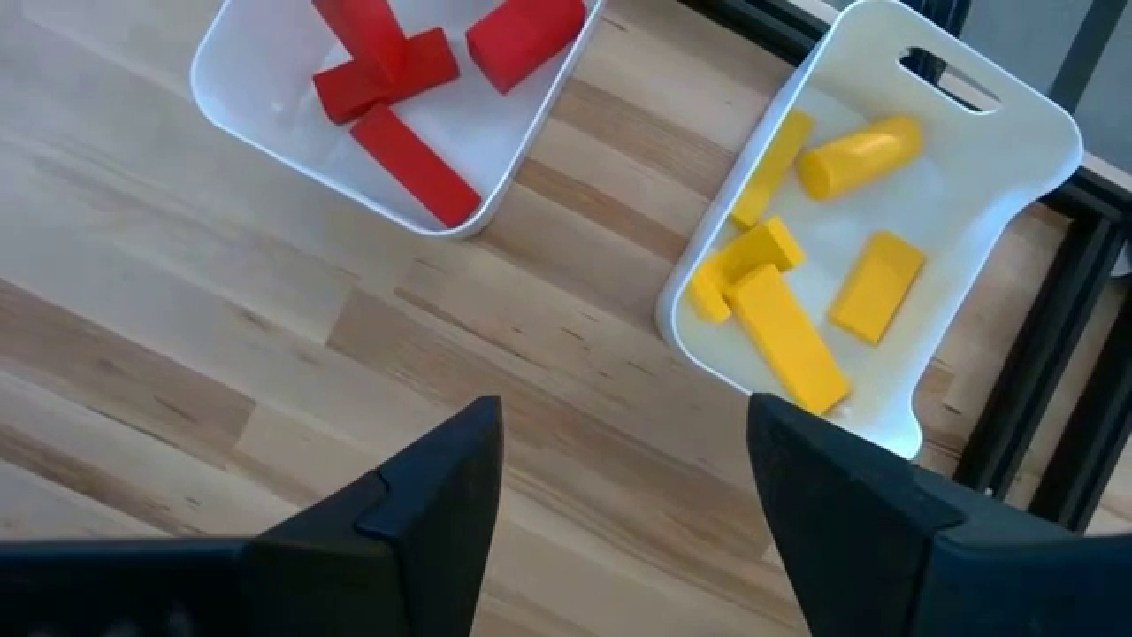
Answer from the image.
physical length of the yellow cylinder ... 2.9 inches
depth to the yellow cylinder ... 12.9 inches
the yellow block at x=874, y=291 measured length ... 2.5 inches
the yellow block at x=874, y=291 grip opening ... 1.4 inches
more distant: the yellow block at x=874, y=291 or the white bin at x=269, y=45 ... the yellow block
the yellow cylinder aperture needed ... 1.1 inches
